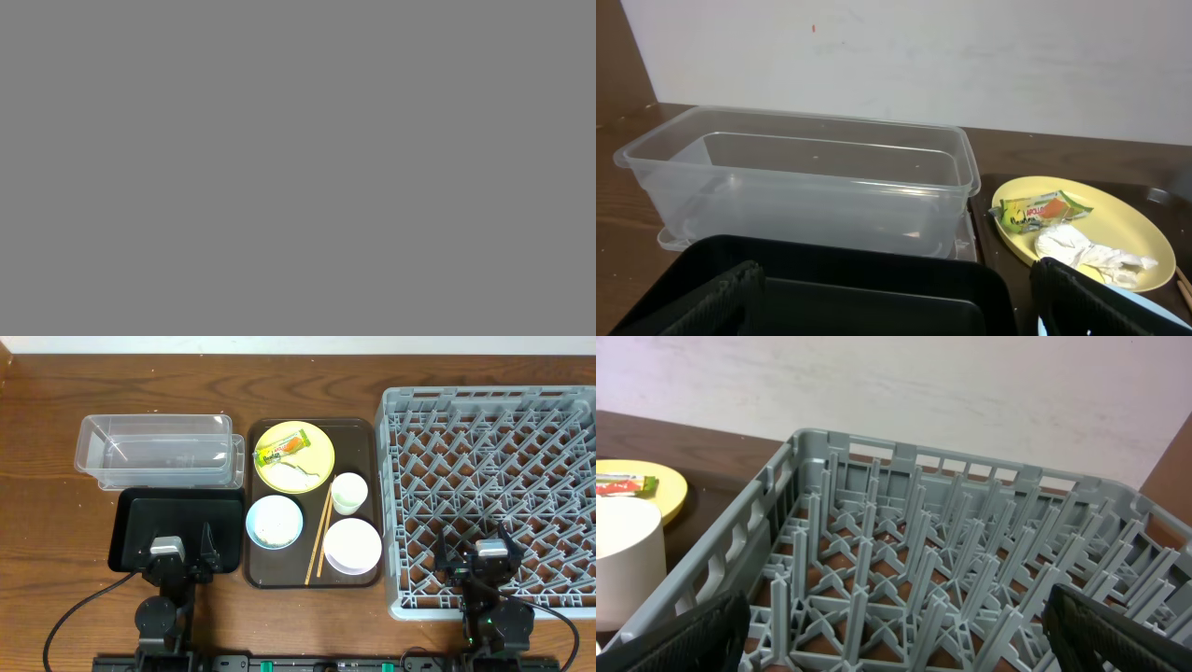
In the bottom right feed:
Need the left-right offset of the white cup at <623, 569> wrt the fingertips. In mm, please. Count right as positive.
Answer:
-185
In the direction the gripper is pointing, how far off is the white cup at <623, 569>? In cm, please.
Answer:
9.6
